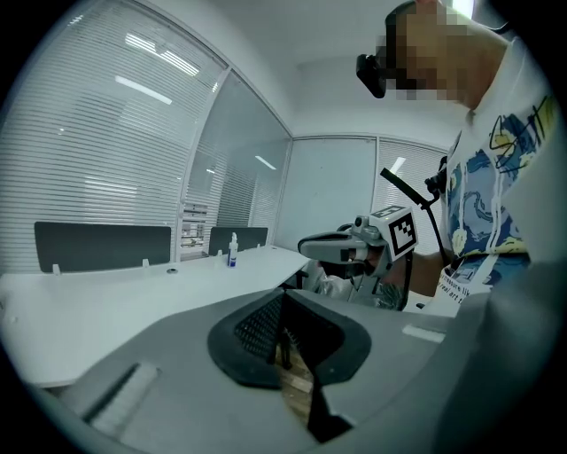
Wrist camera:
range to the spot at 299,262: 138 centimetres
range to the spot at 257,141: 126 centimetres
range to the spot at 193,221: 85 centimetres
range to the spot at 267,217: 168 centimetres
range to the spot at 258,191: 143 centimetres
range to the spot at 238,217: 125 centimetres
